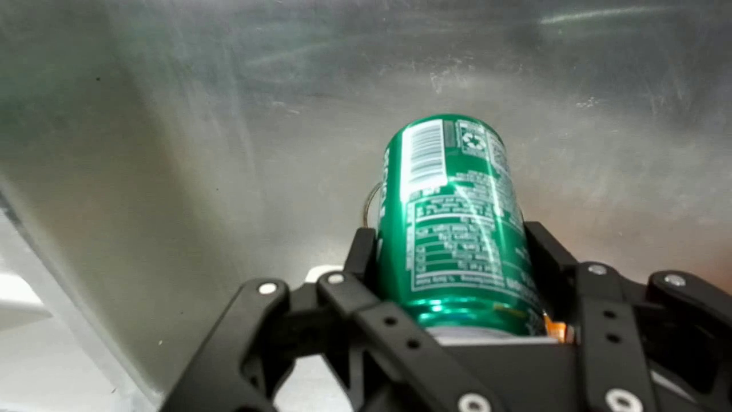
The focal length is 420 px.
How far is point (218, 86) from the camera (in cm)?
24.7
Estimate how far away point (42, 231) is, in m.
0.18
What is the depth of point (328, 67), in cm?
23.2
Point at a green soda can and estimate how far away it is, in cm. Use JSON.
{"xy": [452, 217], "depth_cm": 13.7}
